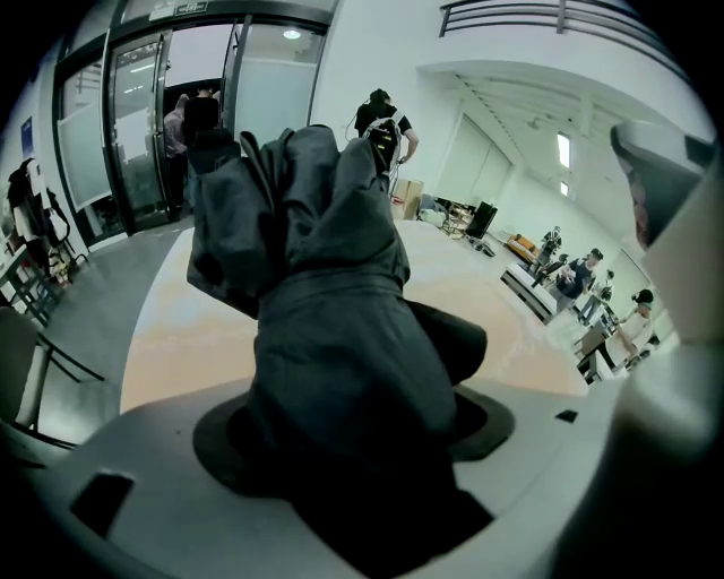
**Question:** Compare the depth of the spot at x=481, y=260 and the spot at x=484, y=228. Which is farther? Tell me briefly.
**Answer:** The spot at x=484, y=228 lies farther out.

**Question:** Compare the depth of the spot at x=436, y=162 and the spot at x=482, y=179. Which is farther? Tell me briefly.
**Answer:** The spot at x=482, y=179 lies farther out.

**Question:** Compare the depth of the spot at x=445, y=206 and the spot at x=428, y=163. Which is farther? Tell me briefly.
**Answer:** The spot at x=445, y=206 lies farther out.

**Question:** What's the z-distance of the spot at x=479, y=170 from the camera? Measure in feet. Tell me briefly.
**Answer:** It's 9.9 ft away.

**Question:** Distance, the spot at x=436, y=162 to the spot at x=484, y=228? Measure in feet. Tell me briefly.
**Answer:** About 9.0 ft.

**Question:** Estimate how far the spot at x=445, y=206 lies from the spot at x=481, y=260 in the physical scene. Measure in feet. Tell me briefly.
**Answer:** 4.8 ft

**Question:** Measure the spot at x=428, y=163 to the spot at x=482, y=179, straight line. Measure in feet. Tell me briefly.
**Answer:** roughly 7.3 ft

